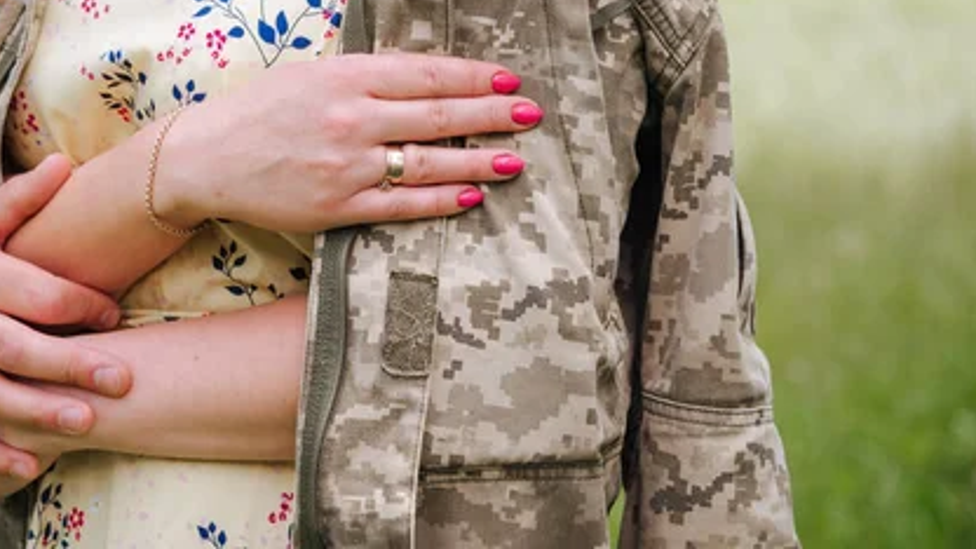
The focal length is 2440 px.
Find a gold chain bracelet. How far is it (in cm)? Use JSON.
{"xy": [151, 184], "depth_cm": 112.9}
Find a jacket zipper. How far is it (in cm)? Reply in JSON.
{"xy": [336, 247], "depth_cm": 110.6}
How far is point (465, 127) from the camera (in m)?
1.102
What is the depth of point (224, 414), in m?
1.128
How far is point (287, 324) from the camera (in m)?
1.128
